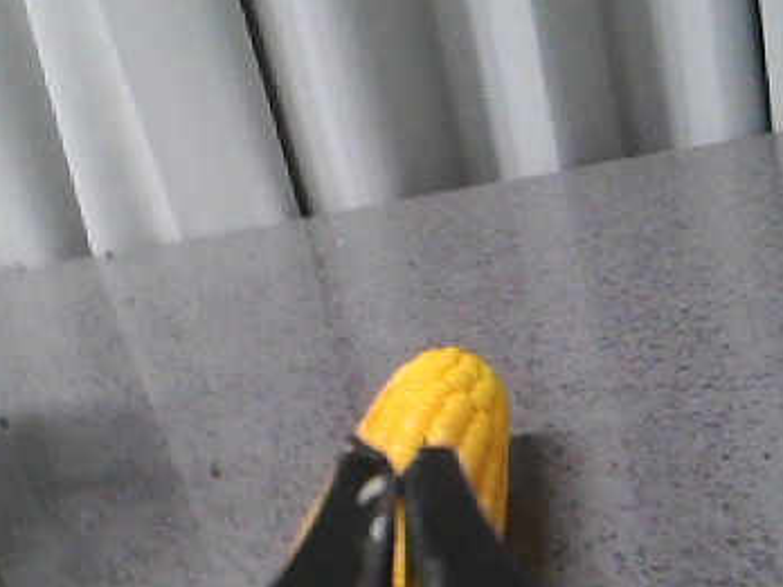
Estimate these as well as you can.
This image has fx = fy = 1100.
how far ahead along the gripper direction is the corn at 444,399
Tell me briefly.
Approximately 17.9 centimeters.
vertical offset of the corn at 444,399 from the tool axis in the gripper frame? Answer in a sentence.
The gripper should go 8.7 centimeters down.
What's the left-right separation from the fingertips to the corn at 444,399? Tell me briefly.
1.6 centimeters right, approximately.
